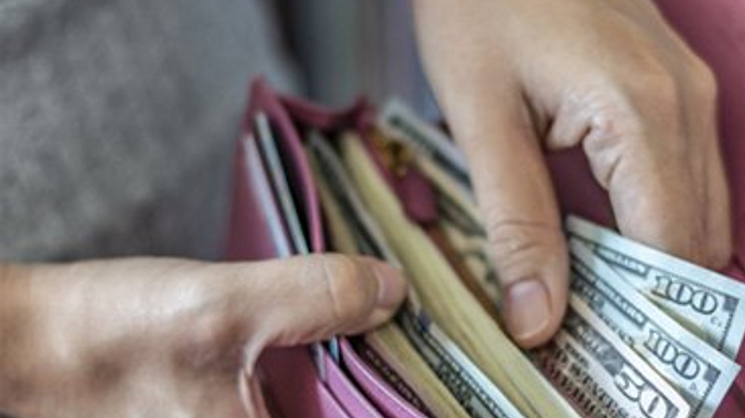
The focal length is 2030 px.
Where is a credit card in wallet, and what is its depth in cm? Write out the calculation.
Position in the image: (289, 212)
Edges: (260, 114), (323, 376)
Size in pixels = √((323 - 260)² + (376 - 114)²) = 269 px
Physical size ≈ 8.4 cm
Depth = focal length × physical size / size in pixels = 2030 × 8.4 / 269 = 63.4 cm
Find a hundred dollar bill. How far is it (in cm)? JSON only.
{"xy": [459, 382], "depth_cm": 58.9}
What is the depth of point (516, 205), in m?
0.613
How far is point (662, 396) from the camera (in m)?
0.560
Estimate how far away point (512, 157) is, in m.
0.620
